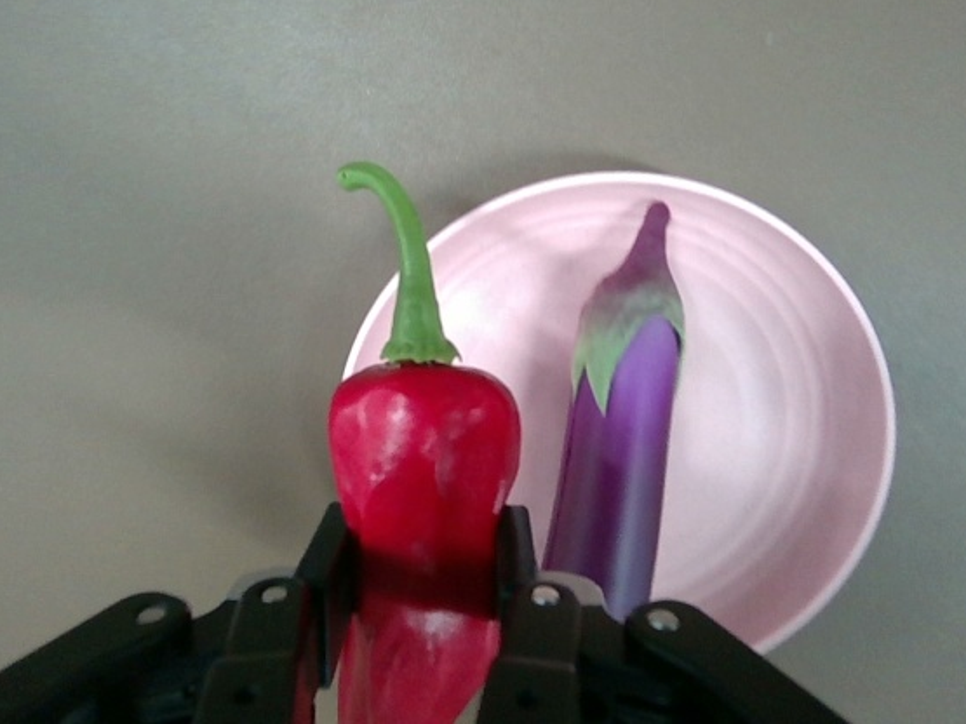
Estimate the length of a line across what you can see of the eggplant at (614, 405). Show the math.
Actual size: about 3.2 cm
Edge pixels: (573, 400), (671, 414)
Size in the image = sqrt((671 - 573)^2 + (414 - 400)^2) = 99 px
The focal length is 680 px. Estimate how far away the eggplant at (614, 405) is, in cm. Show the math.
Depth = focal length * actual size / size in the image = 680 * 3.2 / 99 = 22.0 cm
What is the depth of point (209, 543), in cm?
29.0
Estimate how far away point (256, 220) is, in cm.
26.0
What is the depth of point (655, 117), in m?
0.244
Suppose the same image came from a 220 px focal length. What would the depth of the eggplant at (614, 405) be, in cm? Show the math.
Depth = focal length * actual size / size in the image = 220 * 3.2 / 99 = 7.1 cm
